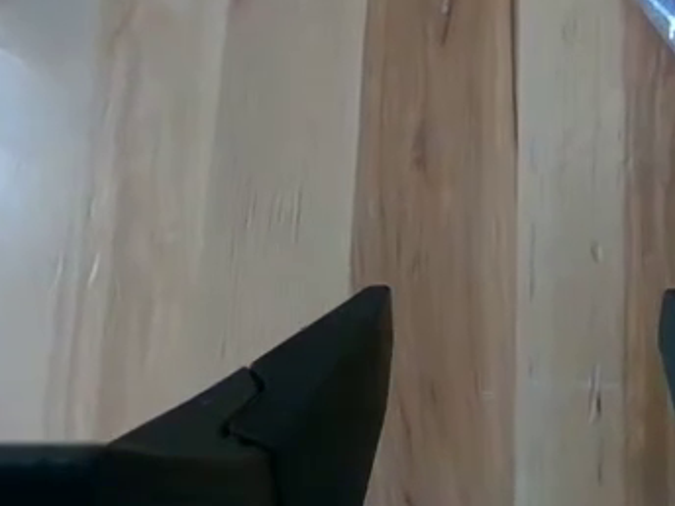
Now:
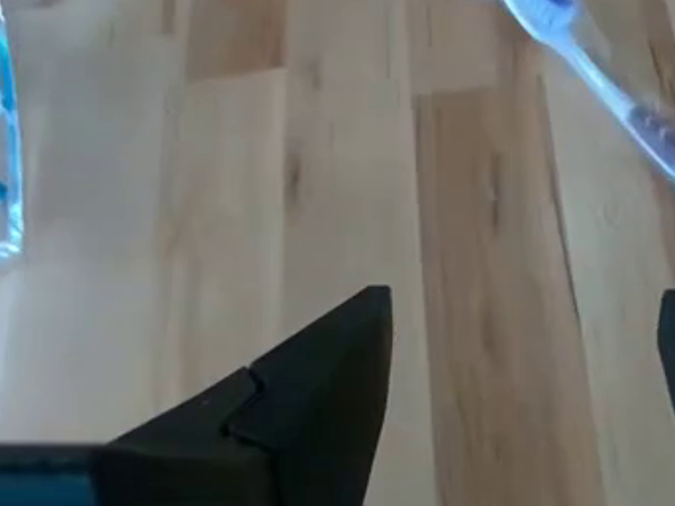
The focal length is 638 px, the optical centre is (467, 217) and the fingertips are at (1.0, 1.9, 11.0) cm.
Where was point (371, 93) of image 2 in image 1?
out of view
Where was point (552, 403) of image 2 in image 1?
[477, 228]
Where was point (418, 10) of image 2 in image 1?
out of view
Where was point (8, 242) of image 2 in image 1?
out of view
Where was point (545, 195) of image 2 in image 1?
[502, 6]
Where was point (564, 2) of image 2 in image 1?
out of view
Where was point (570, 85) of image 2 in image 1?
out of view
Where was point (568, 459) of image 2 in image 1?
[484, 282]
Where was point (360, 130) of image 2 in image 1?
out of view
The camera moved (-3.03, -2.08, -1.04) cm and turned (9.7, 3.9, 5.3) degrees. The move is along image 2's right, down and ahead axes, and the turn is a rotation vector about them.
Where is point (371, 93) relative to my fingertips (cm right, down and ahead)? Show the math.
Same point in image 1: out of view, so can't triangulate
Depth by eye ≈ 21.4 cm
Right of the camera = (x - centre x) · depth / focal length = (371 - 467) · 21.4 / 638 = -3.2 cm
Down from the camera = (y - centre y) · depth / focal length = (93 - 217) · 21.4 / 638 = -4.2 cm
Offset = (right, down, depth) - fingertips = (-3.2, -4.2, 21.4) - (1.0, 1.9, 11.0) = (-4.2, -6.1, 10.4) cm
Between the fingers? no
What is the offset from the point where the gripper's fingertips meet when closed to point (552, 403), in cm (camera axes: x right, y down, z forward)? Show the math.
Same point in image 1: (477, 228)
Lens distortion: small
Corrected for the turn = (477, 228) rotated by (-9.7, -3.9, -5.3) degrees = (439, 338)
Shift in x = 439 - 552 = -113 px
Pixels from centre = 439 - 467 = -28 px
Depth = (focal length · move right - pixels from centre · move ahead) / shift = (638 · (-3.03) - (-28) · (-1.04)) / (-113) = (-1933.14 - 29.12) / (-113) = -1962.26 / (-113) = 17.4 cm
Right of the camera = (x - centre x) · depth / focal length = (552 - 467) · 17.4 / 638 = 2.3 cm
Down from the camera = (y - centre y) · depth / focal length = (403 - 217) · 17.4 / 638 = 5.1 cm
Offset = (right, down, depth) - fingertips = (2.3, 5.1, 17.4) - (1.0, 1.9, 11.0) = (1.3, 3.2, 6.4) cm
Between the fingers? no
